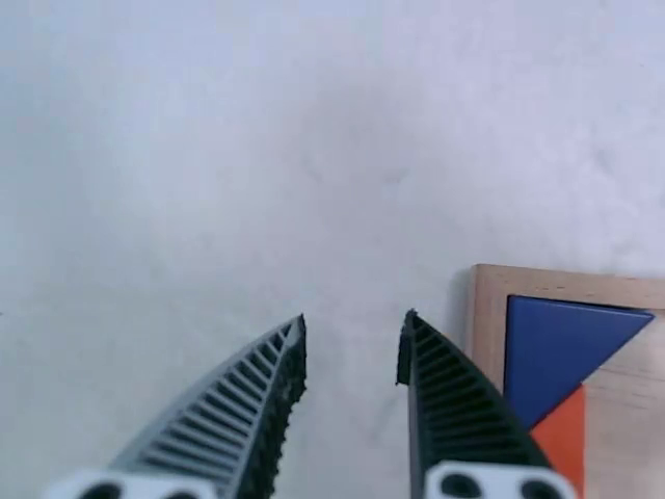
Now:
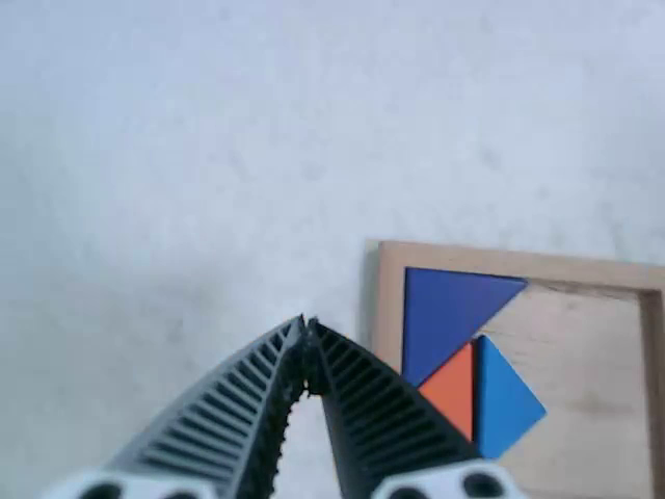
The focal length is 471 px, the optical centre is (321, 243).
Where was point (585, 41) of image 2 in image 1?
out of view
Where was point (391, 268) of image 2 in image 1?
[489, 296]
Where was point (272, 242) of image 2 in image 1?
[350, 261]
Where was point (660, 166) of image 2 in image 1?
out of view
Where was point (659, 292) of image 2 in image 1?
out of view
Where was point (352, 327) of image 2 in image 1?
hidden
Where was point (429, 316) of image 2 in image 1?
[536, 354]
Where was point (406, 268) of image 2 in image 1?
[508, 296]
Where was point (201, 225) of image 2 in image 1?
[270, 240]
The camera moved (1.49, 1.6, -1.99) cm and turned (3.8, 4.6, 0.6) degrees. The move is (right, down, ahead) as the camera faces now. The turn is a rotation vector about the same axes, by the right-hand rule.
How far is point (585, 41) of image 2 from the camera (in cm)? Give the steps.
Match in image 1: out of view, so can't triangulate
Depth ≈ 19.6 cm
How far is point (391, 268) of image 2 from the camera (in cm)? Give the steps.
Match in image 1: (489, 296)
Lens distortion: small
Corrected for the turn = (489, 296) rotated by (-3.8, -4.6, -0.6) degrees = (450, 325)
Disparity in x = 450 − 391 = 59 px
Pixels from centre = 450 − 321 = 129 px
Depth = (focal length × move right − pixels from centre × move ahead) ÷ disparity = (471 × 1.49 − 129 × (-1.99)) ÷ 59 = (701.79 − (-256.71)) ÷ 59 = 958.5 ÷ 59 = 16.2 cm
